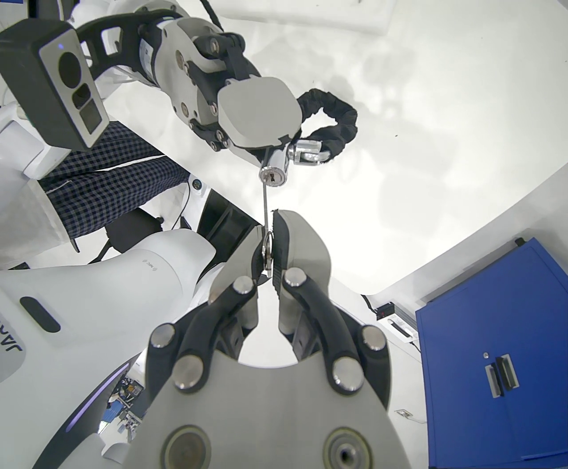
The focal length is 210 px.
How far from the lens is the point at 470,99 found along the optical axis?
297 mm

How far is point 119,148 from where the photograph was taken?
2.553ft

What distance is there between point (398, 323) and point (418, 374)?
705mm

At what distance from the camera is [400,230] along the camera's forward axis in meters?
0.438

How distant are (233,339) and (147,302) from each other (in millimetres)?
430

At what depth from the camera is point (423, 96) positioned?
1.047 feet

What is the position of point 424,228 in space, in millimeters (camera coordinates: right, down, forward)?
(302, 0, 417)

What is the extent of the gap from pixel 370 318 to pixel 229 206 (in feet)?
3.876

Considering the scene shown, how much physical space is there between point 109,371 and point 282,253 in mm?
368

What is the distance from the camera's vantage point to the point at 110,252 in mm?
1343

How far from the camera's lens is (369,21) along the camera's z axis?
0.279 metres

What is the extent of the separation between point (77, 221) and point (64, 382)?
0.632 metres

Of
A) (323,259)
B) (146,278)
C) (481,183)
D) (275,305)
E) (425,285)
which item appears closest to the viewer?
(323,259)

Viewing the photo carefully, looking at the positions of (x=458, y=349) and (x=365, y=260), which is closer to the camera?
(x=365, y=260)

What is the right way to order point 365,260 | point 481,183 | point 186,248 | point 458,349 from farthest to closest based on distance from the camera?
point 458,349, point 186,248, point 365,260, point 481,183

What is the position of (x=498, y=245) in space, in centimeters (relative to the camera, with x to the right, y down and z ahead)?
(105.4, 8.2, 92.5)

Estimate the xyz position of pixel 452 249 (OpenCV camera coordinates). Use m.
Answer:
(0.878, 0.107, 1.007)

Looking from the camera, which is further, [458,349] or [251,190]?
[458,349]

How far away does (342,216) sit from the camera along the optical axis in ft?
1.562

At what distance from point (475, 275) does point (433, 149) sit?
3.221ft

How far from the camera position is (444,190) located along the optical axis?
0.371m

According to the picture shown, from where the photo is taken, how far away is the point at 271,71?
15.20 inches
